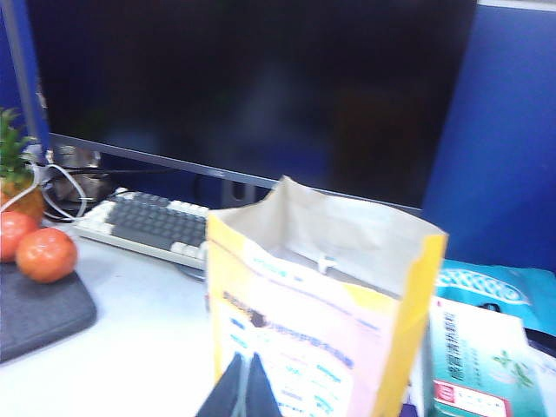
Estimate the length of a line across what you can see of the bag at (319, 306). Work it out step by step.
Real size ≈ 17.2 cm
Endpoints: (206, 274), (421, 335)
Size in the image = √((421 - 206)² + (335 - 274)²) = 223 px
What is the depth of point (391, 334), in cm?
22.8
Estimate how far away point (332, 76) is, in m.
0.50
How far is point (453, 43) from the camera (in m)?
0.45
